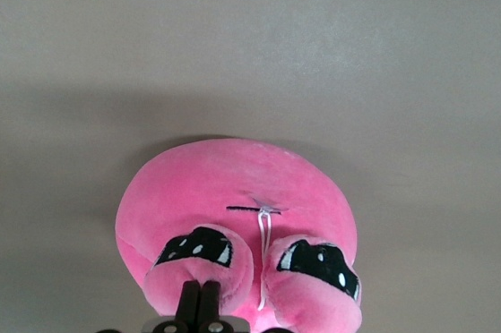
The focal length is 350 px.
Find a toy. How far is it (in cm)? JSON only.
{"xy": [237, 226], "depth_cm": 20.6}
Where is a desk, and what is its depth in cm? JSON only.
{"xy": [222, 46], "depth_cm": 29.7}
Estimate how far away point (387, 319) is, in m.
0.376
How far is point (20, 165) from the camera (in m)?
0.328
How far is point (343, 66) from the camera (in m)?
0.302
